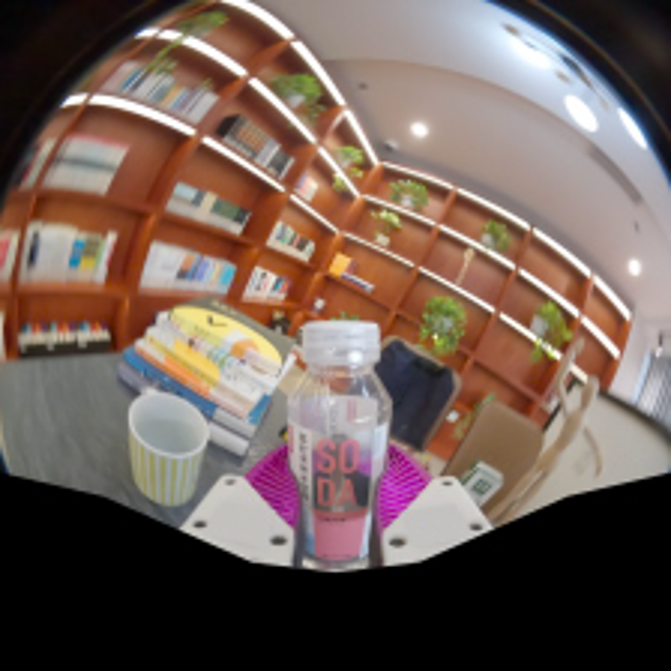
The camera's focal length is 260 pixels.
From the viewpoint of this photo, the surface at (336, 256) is 8.0 feet away.
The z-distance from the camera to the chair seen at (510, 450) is 2.4 feet.
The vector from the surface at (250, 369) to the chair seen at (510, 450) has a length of 3.1 feet.
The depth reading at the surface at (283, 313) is 8.5 feet.
